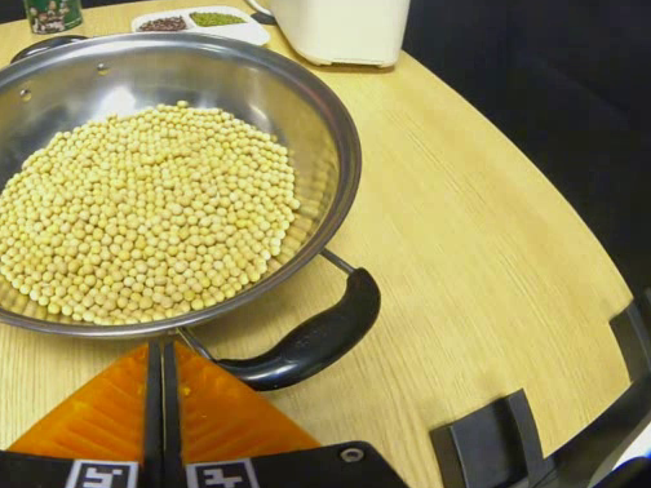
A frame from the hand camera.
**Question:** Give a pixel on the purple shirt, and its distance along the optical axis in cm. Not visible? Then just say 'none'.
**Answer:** none

**Question:** How far away from the viewer does the wooden table at <491, 213> sit? Not visible? Then just say 'none'.
**Answer:** Around 29.0 centimeters

**Question:** At which pixel can you see a pot, and how far away, in cm? Not visible? Then just say 'none'.
**Answer:** <127, 181>, 21.4 centimeters

**Question:** distance camera the small tray
Not visible? Then just say 'none'.
**Answer:** Around 41.5 centimeters

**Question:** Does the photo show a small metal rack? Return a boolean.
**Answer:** False

